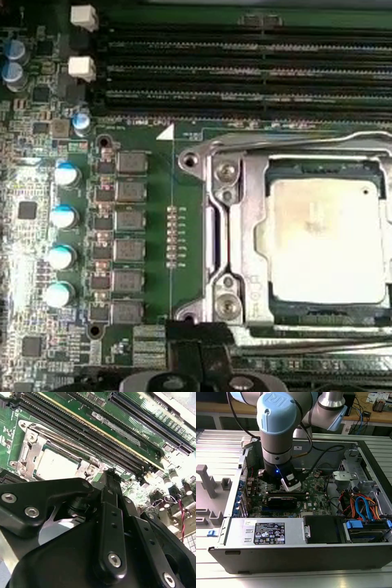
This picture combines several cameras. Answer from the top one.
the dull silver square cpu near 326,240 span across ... 0.043 metres.
